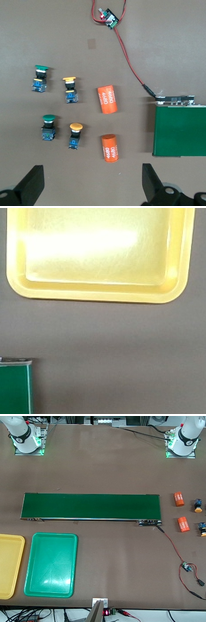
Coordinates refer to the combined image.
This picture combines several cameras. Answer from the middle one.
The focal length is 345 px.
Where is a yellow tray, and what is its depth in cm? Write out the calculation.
Pixel: (105, 216)
Edge pixels: (7, 218), (194, 220)
Size in pixels = √((194 - 7)² + (220 - 218)²) = 187 px
Real size ≈ 26.6 cm
Distance = focal length · real size / size in pixels = 345 · 26.6 / 187 = 49.1 cm
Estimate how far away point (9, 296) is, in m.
0.541
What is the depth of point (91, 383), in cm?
56.2
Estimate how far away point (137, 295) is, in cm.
51.1
